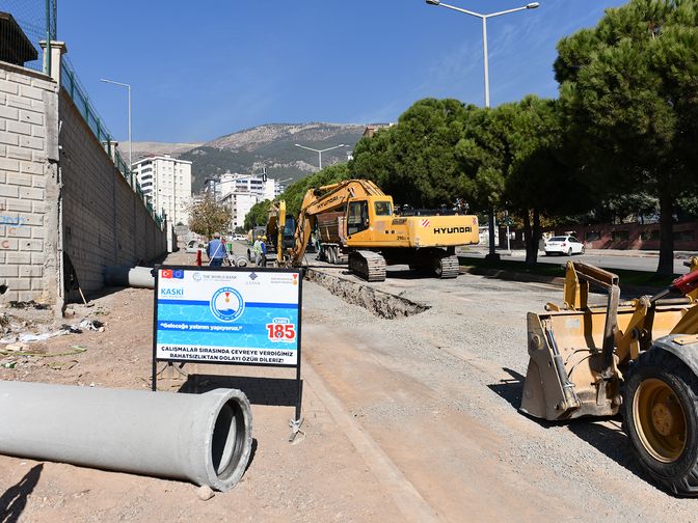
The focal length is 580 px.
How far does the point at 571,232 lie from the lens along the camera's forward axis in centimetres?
5449

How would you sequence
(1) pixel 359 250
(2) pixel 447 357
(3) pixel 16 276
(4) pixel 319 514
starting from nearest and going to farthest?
(4) pixel 319 514, (2) pixel 447 357, (3) pixel 16 276, (1) pixel 359 250

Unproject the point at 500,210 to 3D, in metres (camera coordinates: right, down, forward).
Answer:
(6.78, -2.31, 26.13)

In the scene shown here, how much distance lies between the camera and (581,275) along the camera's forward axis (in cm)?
565

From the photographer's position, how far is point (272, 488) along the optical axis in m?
4.05

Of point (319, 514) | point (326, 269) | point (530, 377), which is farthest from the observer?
point (326, 269)

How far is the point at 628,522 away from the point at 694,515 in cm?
46

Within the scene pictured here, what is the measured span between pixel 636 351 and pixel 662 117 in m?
12.4

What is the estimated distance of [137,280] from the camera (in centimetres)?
1678

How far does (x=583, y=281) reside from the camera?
18.8 feet

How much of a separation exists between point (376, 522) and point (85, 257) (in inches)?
504

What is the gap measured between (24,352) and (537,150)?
19.6 metres

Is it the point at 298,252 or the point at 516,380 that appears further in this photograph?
the point at 298,252

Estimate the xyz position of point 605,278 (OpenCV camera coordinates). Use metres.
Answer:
(2.26, 0.15, 5.15)

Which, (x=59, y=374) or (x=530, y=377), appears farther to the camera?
(x=59, y=374)

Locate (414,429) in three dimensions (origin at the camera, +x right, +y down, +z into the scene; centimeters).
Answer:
(60, 153, 532)

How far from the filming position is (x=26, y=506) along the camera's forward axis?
12.2 feet

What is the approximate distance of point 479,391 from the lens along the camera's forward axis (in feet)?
21.4

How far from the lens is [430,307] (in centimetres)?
1266

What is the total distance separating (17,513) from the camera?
3638mm

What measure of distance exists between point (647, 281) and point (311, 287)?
1027 centimetres

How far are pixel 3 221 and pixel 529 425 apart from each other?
32.7ft

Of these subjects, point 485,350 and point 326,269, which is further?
point 326,269
